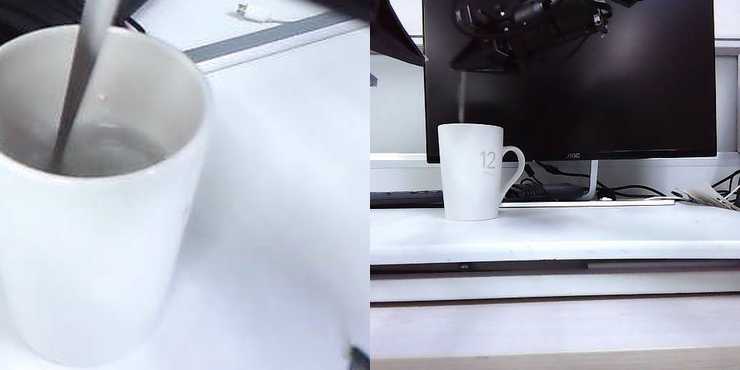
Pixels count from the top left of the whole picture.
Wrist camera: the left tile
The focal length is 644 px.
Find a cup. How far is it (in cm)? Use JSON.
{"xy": [87, 188], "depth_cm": 18.3}
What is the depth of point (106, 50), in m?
0.245
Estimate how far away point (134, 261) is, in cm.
21.8
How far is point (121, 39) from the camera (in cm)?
24.3
